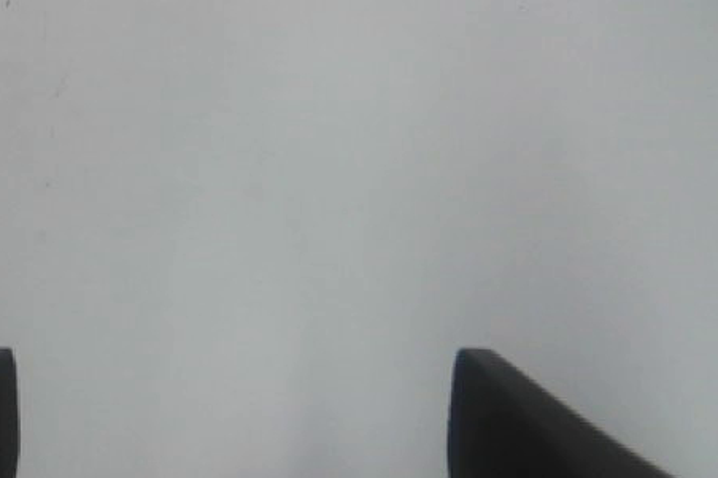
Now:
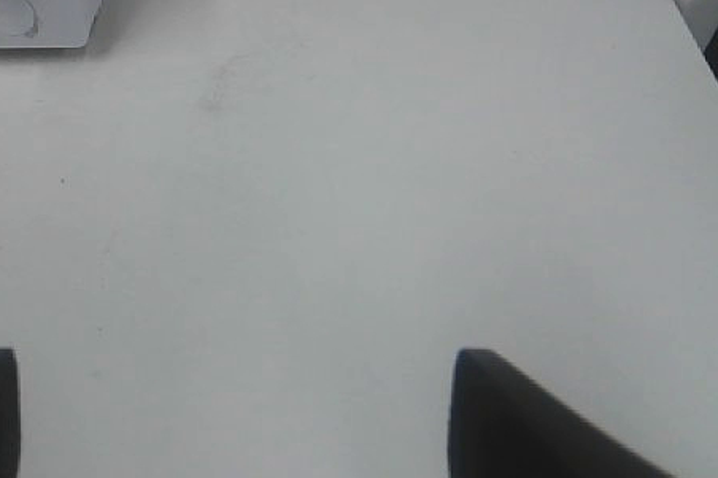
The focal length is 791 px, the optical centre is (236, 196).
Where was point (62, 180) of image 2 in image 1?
[8, 0]
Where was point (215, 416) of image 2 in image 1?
[168, 287]
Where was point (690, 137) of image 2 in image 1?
[716, 6]
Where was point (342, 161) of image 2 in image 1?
[330, 4]
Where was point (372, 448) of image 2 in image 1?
[331, 331]
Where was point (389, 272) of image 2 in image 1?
[370, 140]
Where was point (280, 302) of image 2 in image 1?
[247, 166]
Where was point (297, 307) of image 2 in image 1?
[266, 173]
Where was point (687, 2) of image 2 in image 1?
out of view
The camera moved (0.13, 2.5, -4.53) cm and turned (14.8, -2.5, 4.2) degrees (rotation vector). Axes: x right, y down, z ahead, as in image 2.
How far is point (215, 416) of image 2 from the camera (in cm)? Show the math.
In image 1: (168, 287)
Lens distortion: small
With the camera's turn undone = (168, 287) rotated by (-14.8, 2.5, -4.2) degrees = (215, 509)
Parallax in y = 509 − 416 = 93 px
Pixels from centre = 509 − 196 = 313 px
Depth = (focal length × move down − pixels from centre × move ahead) ÷ parallax = (791 × 2.5 − 313 × (-4.53)) ÷ 93 = (1977.5 − (-1417.89)) ÷ 93 = 3395.39 ÷ 93 = 36.5 cm
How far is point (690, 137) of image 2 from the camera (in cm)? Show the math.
In image 1: (716, 6)
Lens distortion: small
With the camera's turn undone = (716, 6) rotated by (-14.8, 2.5, -4.2) degrees = (740, 176)
Parallax in x = 740 − 690 = 50 px
Pixels from centre = 740 − 236 = 504 px
Depth = (focal length × move right − pixels from centre × move ahead) ÷ parallax = (791 × 0.13 − 504 × (-4.53)) ÷ 50 = (102.83 − (-2283.12)) ÷ 50 = 2385.95 ÷ 50 = 47.7 cm
